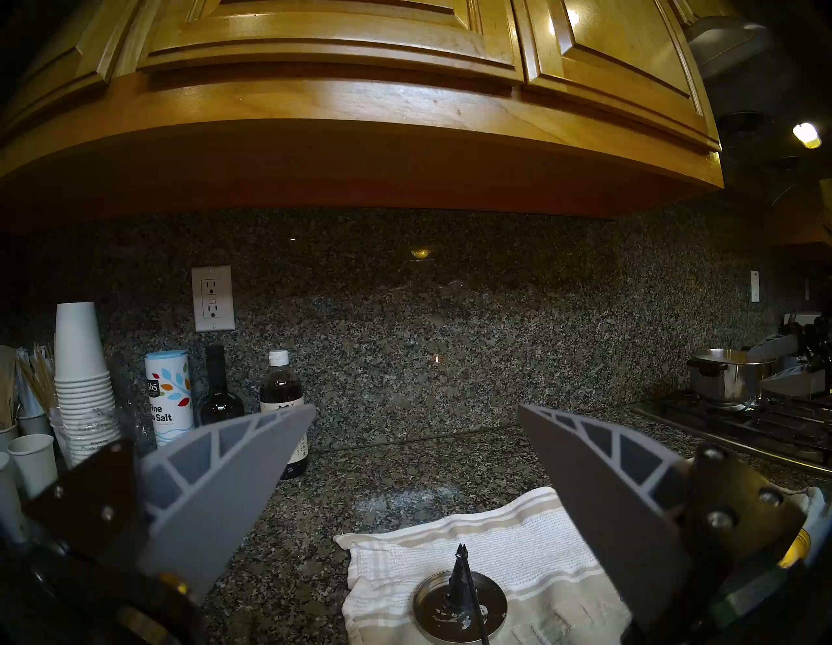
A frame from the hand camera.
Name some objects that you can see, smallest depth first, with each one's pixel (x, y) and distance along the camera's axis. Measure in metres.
white striped towel: [557, 592], 0.240 m
wooden cabinet: [464, 37], 0.297 m
wooden cabinet: [632, 59], 0.341 m
white paper cup: [168, 375], 0.435 m
dark glass bottle: [219, 404], 0.458 m
dark glass bottle: [281, 387], 0.469 m
white power outlet: [213, 301], 0.509 m

